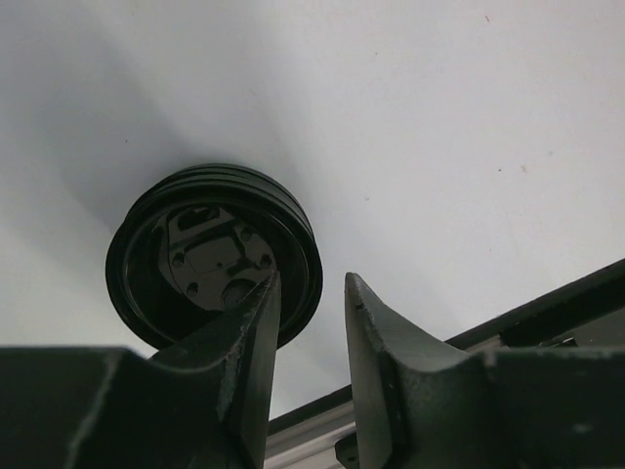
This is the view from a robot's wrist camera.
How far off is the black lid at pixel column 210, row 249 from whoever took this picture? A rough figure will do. 0.18m
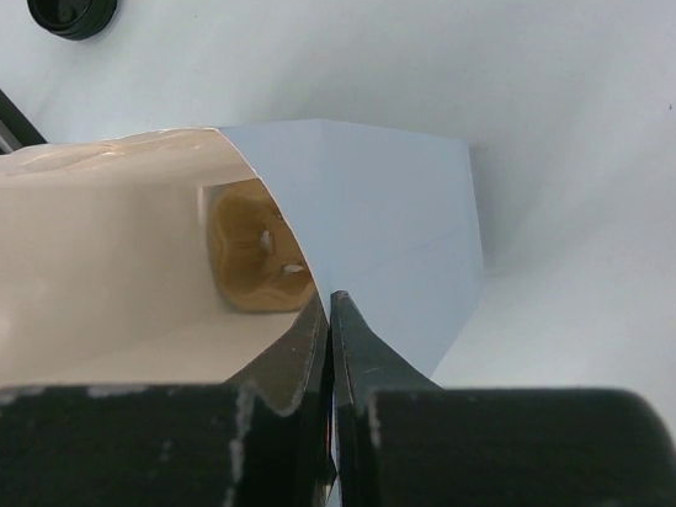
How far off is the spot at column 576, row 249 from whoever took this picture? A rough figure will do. 0.36m
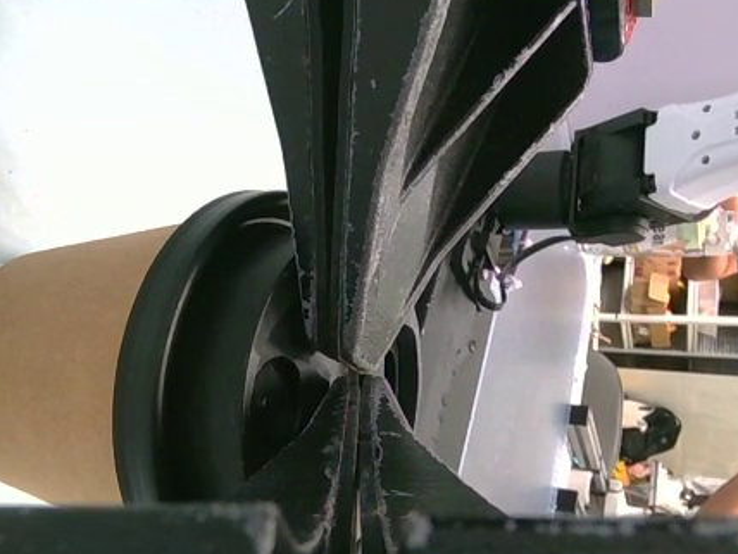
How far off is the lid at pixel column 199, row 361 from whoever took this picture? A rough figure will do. 0.12m
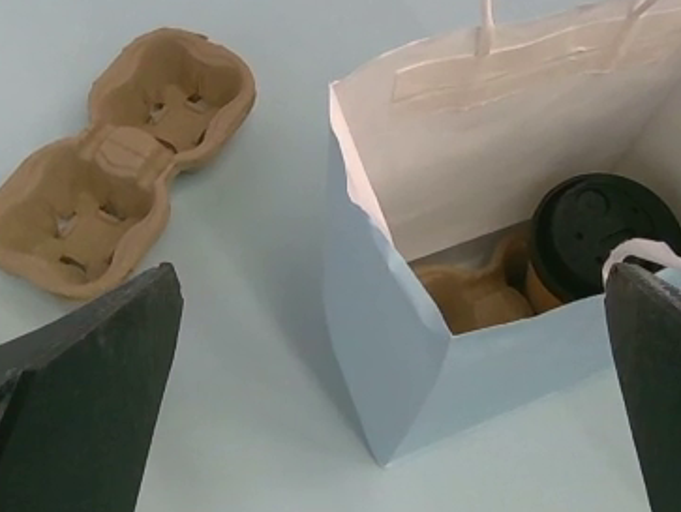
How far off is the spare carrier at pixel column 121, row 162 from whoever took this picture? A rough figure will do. 0.50m
